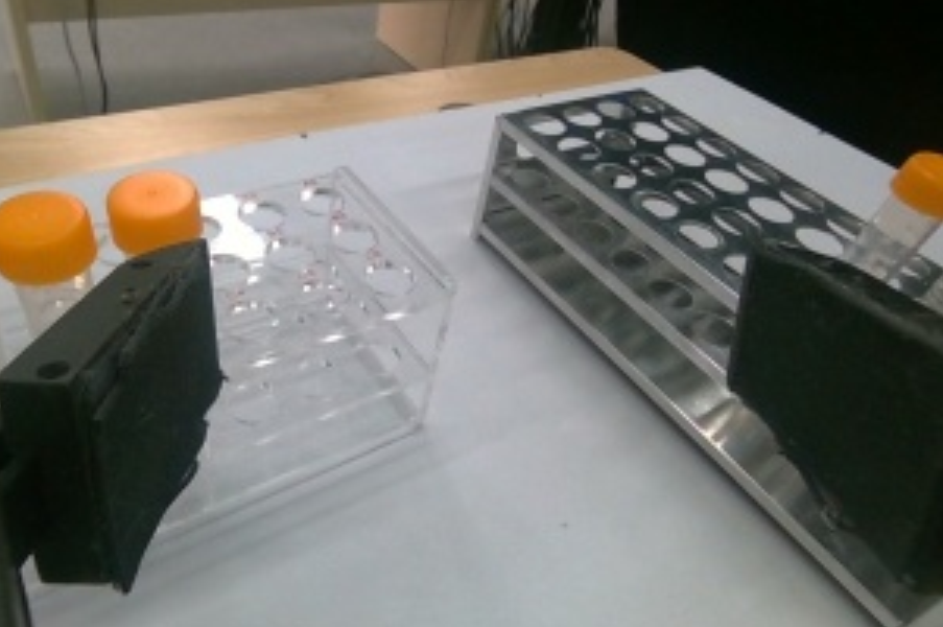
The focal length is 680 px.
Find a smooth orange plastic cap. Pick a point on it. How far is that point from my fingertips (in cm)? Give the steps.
Where the fingertips would meet: pixel (461, 314), depth ≈ 11.4 cm
Smooth orange plastic cap: pixel (151, 199), depth ≈ 15.7 cm
Ahead = object depth - fingertip depth = 15.7 - 11.4 = 4.3 cm
Right of the fingertips ≈ -6.8 cm
Down from the fingertips ≈ -2.4 cm
Straight-line distance = √(ahead² + right² + down²) = √(4.3² + (-6.8)² + (-2.4)²) = 8.4 cm
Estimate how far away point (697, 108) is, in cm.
54.3
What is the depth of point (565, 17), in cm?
150.2
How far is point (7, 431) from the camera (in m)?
0.07
